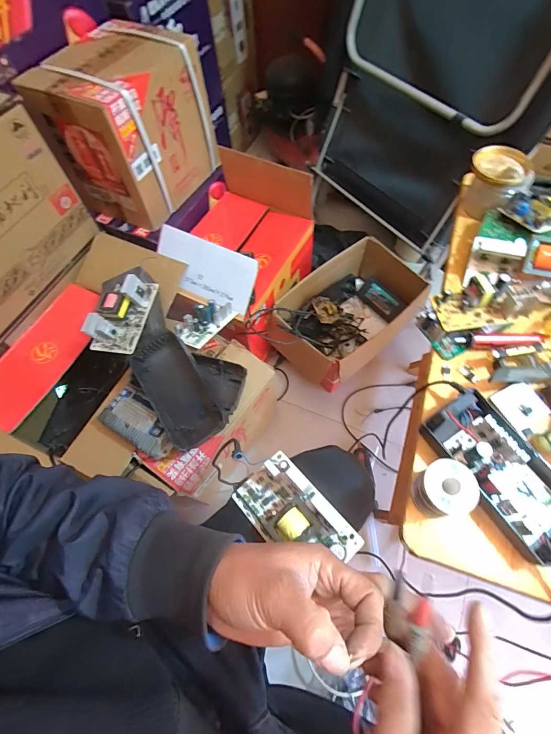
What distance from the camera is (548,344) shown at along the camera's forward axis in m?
0.44

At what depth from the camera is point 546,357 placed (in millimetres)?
444

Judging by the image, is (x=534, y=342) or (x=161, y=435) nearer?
(x=534, y=342)

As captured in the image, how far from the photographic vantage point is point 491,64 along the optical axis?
81.0cm

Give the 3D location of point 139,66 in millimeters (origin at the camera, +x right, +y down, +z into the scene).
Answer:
(-266, -593, 721)

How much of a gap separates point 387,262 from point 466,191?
496mm

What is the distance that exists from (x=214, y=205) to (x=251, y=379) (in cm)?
57.7

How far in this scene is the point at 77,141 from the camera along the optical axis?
0.76 m

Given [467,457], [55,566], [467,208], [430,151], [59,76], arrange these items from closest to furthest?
[55,566]
[467,457]
[467,208]
[59,76]
[430,151]

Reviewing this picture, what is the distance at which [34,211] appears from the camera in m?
0.76

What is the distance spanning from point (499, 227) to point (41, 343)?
938 millimetres

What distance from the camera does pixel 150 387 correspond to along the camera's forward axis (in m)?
0.69

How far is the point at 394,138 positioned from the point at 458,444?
87.0 cm

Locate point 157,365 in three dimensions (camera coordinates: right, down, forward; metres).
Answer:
(-0.227, -0.002, 0.702)

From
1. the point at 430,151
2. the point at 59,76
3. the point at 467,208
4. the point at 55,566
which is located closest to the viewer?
the point at 55,566

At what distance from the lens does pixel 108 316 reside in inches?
28.74

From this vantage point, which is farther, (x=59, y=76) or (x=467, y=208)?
(x=59, y=76)

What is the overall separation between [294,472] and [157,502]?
18.6 cm

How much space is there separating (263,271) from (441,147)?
1.717ft

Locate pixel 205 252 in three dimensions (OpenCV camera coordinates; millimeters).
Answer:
(-160, -268, 841)

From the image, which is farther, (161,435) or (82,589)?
(161,435)

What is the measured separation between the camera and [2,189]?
2.281 ft

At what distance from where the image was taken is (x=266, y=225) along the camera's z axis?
0.99 meters
